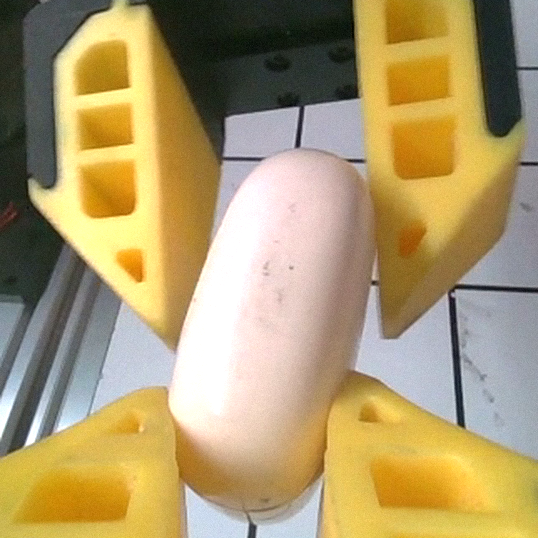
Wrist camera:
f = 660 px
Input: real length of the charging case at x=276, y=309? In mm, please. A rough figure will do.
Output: 49 mm.
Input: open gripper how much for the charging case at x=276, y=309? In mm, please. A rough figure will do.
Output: 22 mm.
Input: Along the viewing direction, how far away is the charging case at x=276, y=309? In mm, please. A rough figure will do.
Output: 81 mm.
